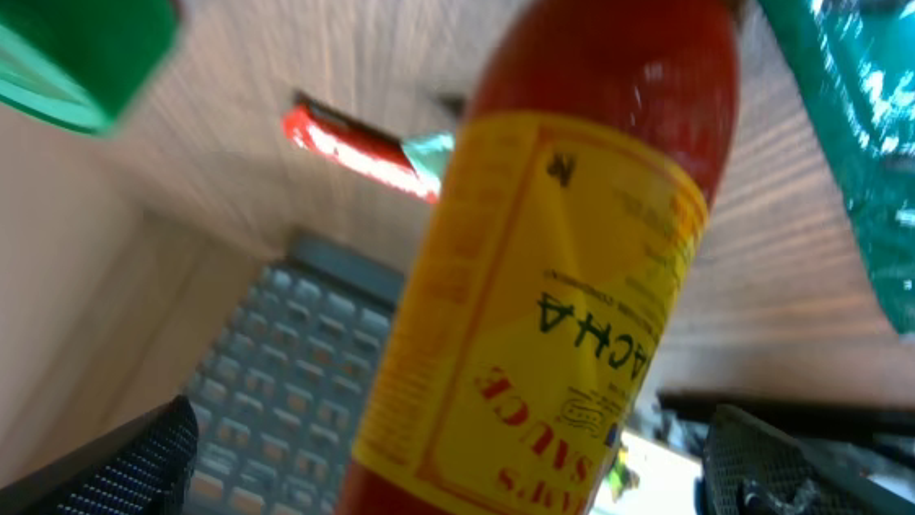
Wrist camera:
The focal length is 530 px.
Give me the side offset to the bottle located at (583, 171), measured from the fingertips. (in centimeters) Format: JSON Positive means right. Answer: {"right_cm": 2.4}
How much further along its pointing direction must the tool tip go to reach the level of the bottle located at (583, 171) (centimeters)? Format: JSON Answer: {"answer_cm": 2.0}
